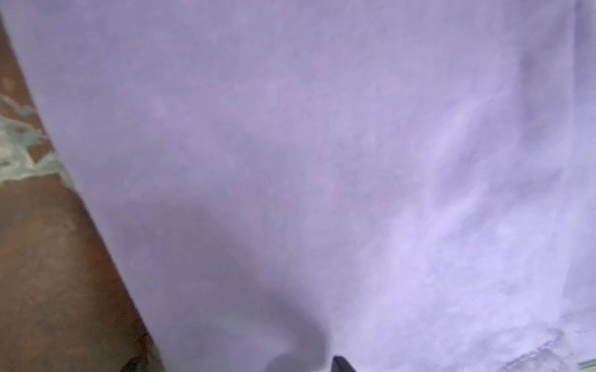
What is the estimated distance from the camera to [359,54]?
78 millimetres

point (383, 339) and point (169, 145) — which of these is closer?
point (169, 145)

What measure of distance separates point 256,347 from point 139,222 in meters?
0.05

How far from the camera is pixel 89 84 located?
0.06 metres

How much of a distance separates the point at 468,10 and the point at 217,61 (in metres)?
0.06

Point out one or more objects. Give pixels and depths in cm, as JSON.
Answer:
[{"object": "lavender t-shirt", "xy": [325, 107], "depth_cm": 7.9}]

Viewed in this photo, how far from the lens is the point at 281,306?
92 mm

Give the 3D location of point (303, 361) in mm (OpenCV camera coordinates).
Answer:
(1, 51, 100)

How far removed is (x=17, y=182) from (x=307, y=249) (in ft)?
0.24

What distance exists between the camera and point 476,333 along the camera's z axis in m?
0.12

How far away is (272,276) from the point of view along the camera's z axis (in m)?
0.09

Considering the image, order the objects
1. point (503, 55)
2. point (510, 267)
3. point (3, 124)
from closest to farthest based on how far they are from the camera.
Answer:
point (3, 124)
point (503, 55)
point (510, 267)

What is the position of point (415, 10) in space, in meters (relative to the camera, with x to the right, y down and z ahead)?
(0.025, -0.037, 0.079)

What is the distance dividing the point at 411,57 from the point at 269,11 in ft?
0.12

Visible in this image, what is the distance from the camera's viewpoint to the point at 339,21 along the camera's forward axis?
0.07 metres

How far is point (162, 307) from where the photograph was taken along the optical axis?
0.08m

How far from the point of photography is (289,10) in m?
0.07

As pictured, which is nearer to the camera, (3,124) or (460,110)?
(3,124)
